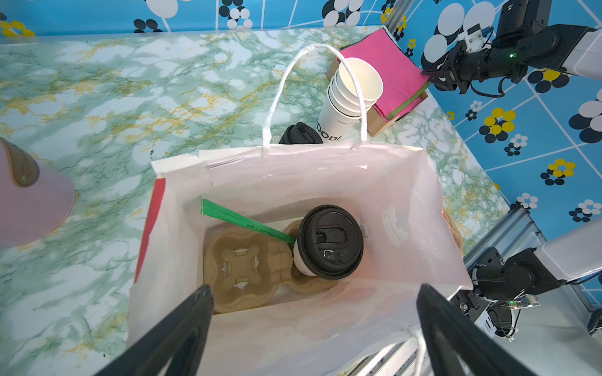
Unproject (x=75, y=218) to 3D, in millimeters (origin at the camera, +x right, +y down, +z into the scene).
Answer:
(-340, 60, 301)

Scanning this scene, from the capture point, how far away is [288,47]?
56.3cm

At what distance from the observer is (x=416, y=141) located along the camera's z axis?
0.588m

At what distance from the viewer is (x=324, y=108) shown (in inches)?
16.57

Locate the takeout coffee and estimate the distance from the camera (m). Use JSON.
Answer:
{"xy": [329, 243], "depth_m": 0.257}

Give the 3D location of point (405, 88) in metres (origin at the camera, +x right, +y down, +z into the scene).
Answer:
(0.251, -0.218, 0.578)

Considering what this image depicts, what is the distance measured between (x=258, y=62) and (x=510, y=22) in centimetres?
52.6

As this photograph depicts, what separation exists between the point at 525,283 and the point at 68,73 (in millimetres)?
850

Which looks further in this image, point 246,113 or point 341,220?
point 246,113

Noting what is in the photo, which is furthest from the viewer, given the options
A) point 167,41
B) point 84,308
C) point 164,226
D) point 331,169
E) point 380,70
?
point 380,70

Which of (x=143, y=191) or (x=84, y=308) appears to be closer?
(x=84, y=308)

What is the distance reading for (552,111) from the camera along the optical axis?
528 millimetres

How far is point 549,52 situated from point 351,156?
0.421 m

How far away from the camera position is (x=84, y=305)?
27.3 cm

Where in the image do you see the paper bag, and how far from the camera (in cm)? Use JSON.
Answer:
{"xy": [293, 183], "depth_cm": 22.1}

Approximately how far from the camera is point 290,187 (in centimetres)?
22.8

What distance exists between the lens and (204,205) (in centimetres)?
18.3

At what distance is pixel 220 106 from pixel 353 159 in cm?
34.8

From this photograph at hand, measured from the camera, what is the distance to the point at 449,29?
2.173 feet
